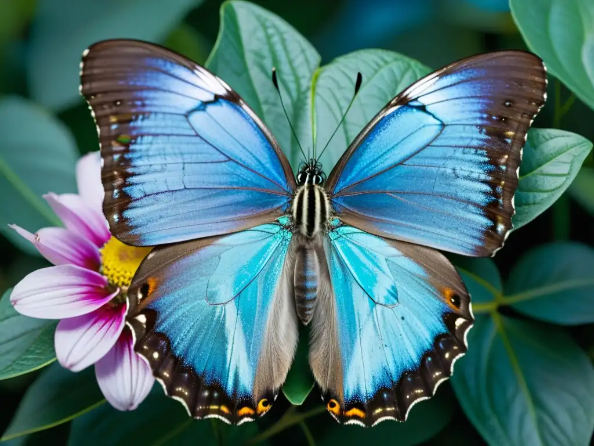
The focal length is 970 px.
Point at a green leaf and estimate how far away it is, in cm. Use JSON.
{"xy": [366, 100], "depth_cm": 27.7}
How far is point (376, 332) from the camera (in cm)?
25.5
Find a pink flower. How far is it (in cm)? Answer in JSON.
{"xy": [87, 291], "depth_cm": 25.0}
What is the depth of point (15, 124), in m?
0.315
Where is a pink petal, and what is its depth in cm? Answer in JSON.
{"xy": [60, 292], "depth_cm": 24.3}
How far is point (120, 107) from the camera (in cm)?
24.9
